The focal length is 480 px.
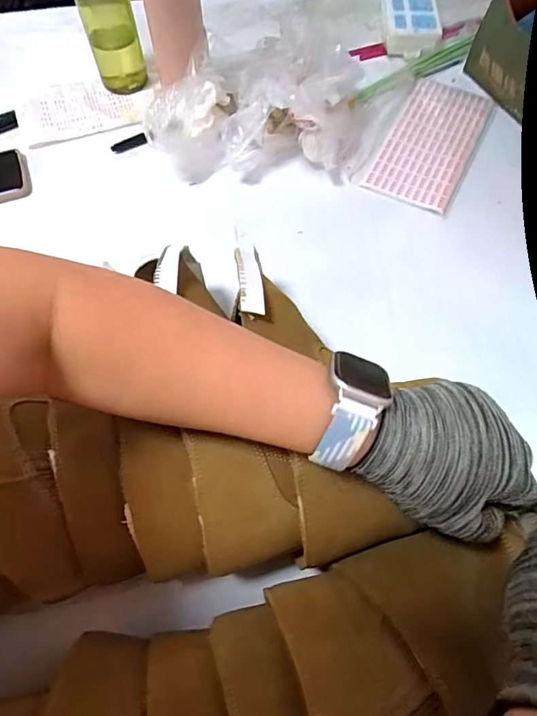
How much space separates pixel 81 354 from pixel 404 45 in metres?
0.713

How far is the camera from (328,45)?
575 mm

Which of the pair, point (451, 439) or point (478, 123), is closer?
point (451, 439)

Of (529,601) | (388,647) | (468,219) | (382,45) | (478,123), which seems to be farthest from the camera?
(382,45)

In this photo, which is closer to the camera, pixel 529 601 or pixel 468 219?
pixel 529 601

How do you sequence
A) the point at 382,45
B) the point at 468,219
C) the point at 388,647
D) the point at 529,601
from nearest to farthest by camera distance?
the point at 529,601, the point at 388,647, the point at 468,219, the point at 382,45

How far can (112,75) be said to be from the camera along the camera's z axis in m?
0.678

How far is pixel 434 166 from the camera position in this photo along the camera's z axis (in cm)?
61.3

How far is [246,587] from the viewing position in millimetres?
405

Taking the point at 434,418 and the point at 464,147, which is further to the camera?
the point at 464,147

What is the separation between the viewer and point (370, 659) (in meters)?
0.281

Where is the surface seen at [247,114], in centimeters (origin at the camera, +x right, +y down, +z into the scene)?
(-2.5, -28.2, 55.0)

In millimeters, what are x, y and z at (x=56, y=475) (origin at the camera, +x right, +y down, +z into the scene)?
(-144, 80, 324)

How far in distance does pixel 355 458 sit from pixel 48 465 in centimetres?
20.7

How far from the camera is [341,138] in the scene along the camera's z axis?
593 mm

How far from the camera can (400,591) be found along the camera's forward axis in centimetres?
31.0

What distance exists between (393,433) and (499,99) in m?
0.590

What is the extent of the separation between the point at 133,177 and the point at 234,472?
46.7 centimetres

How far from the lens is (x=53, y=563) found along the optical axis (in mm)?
326

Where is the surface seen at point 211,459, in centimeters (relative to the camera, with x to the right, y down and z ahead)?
(-3.8, 6.7, 31.5)

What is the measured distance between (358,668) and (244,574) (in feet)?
0.489

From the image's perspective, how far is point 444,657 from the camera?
0.915ft
